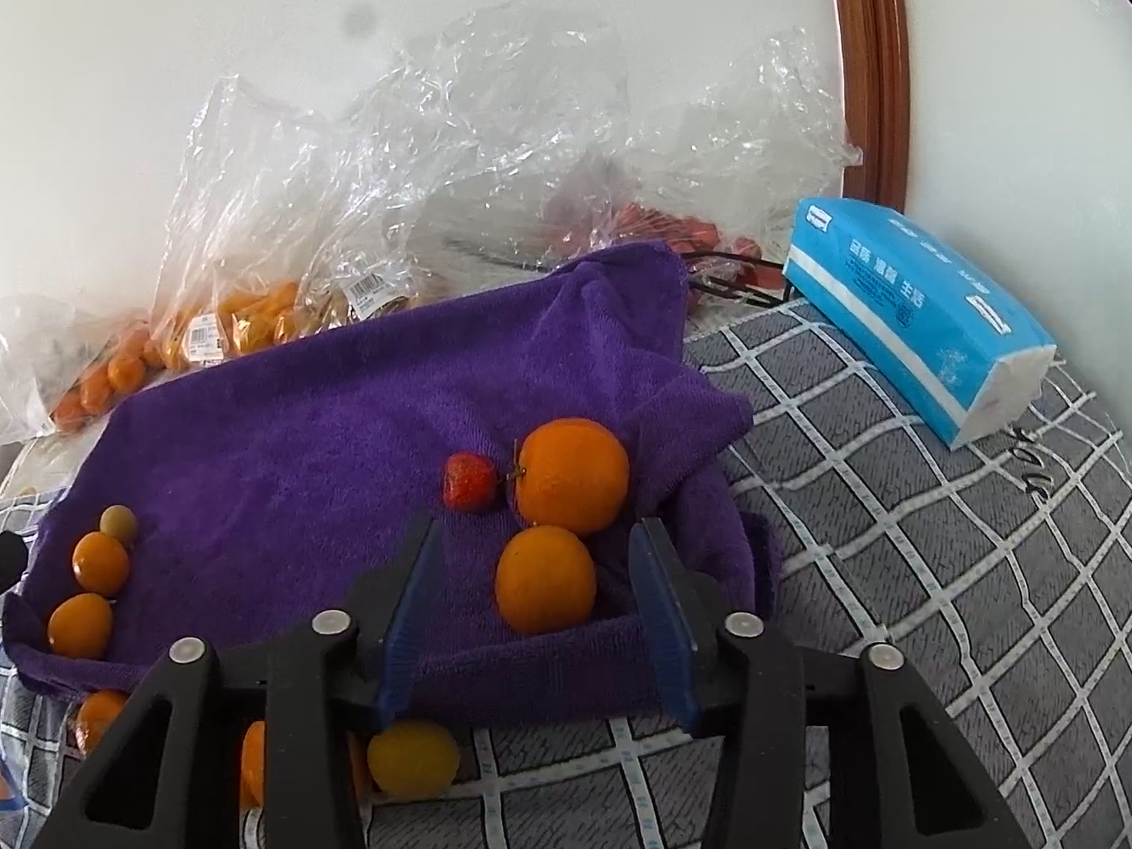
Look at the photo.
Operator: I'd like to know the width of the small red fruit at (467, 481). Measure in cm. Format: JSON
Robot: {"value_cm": 2.2}
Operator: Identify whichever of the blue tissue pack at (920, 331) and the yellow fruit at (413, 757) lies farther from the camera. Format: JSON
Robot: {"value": "blue tissue pack"}
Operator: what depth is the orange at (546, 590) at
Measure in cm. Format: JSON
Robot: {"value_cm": 13.7}
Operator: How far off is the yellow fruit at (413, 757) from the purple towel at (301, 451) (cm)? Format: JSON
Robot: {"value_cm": 17.3}
